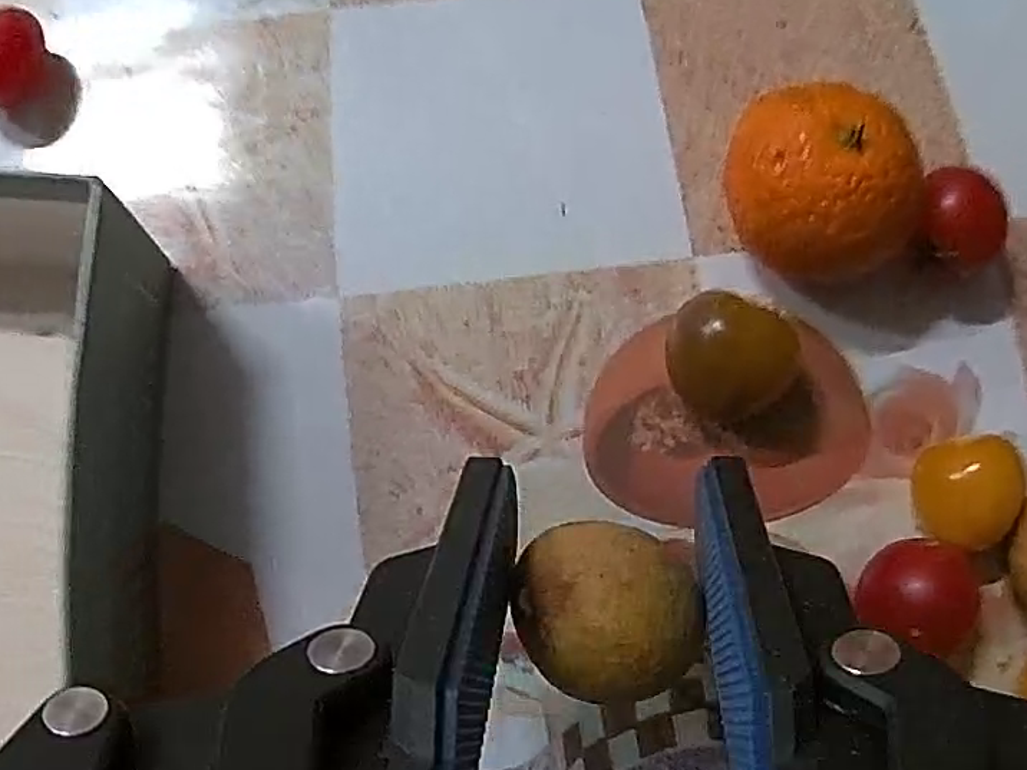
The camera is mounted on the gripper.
Side to side, the width of the mandarin located at (824, 172) is about 3 cm.
The mandarin located at (824, 172) sits 14 cm from the camera.
